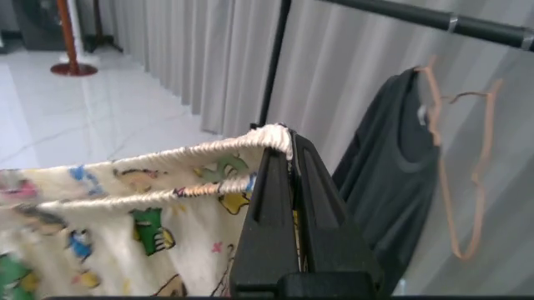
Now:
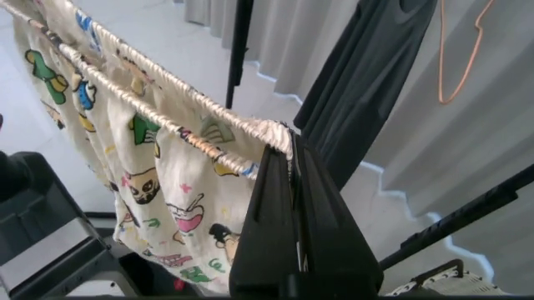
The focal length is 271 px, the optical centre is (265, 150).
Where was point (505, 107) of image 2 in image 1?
[522, 221]
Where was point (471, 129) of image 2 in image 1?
[491, 243]
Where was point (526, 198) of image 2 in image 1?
out of view
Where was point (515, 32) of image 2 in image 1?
[508, 151]
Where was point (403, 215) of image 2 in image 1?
out of view
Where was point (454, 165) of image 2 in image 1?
[483, 282]
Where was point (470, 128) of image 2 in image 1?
[490, 242]
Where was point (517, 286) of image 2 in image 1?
out of view
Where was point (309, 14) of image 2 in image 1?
[313, 128]
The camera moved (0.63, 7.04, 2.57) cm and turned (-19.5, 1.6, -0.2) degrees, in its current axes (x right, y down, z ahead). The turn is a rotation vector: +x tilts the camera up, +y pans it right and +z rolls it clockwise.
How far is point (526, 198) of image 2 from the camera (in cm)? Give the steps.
Same point in image 1: out of view, so can't triangulate
Depth by eye ≈ 95.3 cm
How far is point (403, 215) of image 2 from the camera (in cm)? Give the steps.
Same point in image 1: out of view, so can't triangulate
Depth by eye ≈ 127.5 cm
